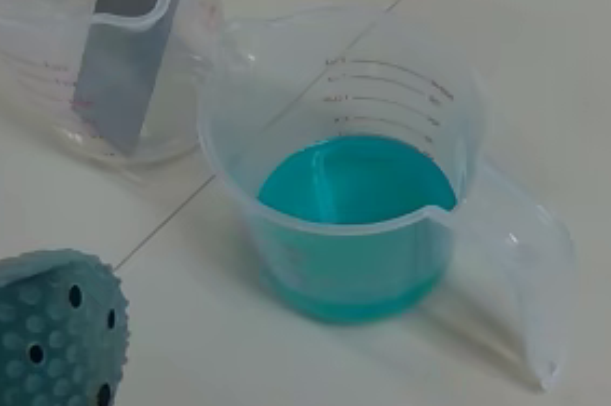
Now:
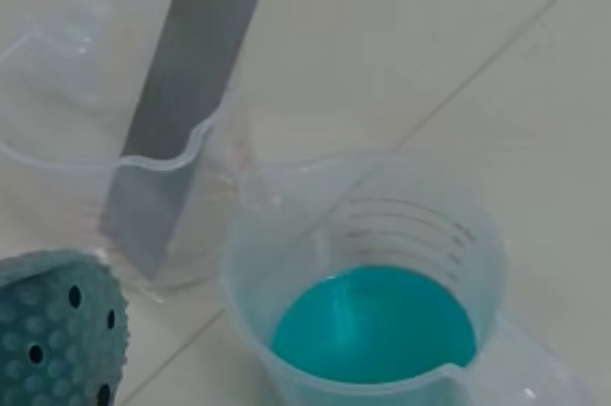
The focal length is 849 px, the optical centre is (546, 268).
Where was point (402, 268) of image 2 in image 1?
[381, 135]
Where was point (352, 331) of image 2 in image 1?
[334, 199]
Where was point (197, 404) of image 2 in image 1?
[182, 276]
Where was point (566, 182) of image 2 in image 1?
[543, 57]
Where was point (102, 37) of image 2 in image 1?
out of view
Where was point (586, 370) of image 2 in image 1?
[568, 236]
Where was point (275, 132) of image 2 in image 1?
[246, 14]
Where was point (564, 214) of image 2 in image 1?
[542, 89]
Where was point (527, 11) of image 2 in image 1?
out of view
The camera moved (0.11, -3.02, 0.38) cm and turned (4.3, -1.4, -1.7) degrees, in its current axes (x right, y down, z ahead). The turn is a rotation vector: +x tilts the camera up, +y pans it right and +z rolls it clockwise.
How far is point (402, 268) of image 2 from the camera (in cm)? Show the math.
In image 1: (381, 135)
Lens distortion: small
With the camera's turn undone = (381, 135) rotated by (-4.3, 1.4, 1.7) degrees = (407, 196)
Parallax in y = 196 - 268 = -72 px
Pixels from centre = 196 - 268 = -72 px
Depth = (focal length × move down - pixels from centre × move ahead) / parallax = (849 × (-3.02) - (-72) × 0.38) / (-72) = (-2563.98 - (-27.36)) / (-72) = -2536.62 / (-72) = 35.2 cm
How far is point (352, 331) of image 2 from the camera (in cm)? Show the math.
In image 1: (334, 199)
Lens distortion: small
With the camera's turn undone = (334, 199) rotated by (-4.3, 1.4, 1.7) degrees = (358, 257)
Parallax in y = 257 - 331 = -74 px
Pixels from centre = 257 - 268 = -11 px
Depth = (focal length × move down - pixels from centre × move ahead) / parallax = (849 × (-3.02) - (-11) × 0.38) / (-74) = (-2563.98 - (-4.18)) / (-74) = -2559.8 / (-74) = 34.6 cm
